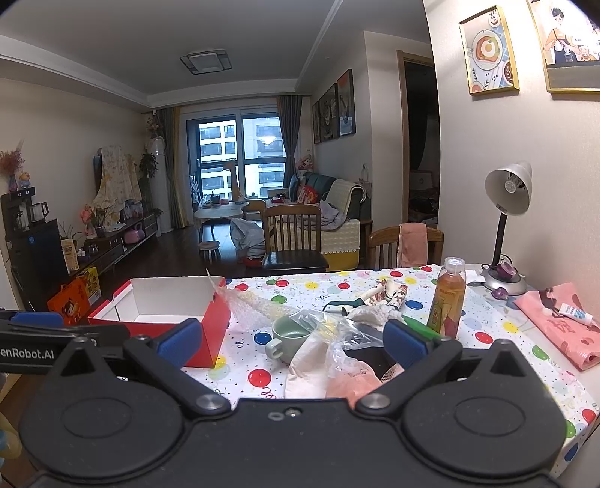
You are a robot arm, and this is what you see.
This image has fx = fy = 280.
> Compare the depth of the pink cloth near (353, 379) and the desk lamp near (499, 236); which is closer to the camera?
The pink cloth.
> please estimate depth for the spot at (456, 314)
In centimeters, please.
47.5 cm.
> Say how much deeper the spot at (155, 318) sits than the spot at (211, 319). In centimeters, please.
14.0 cm.
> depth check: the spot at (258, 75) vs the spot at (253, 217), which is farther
The spot at (253, 217).
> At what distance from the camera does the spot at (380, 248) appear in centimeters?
131.7 cm.
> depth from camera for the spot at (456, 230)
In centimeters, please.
118.9 cm.
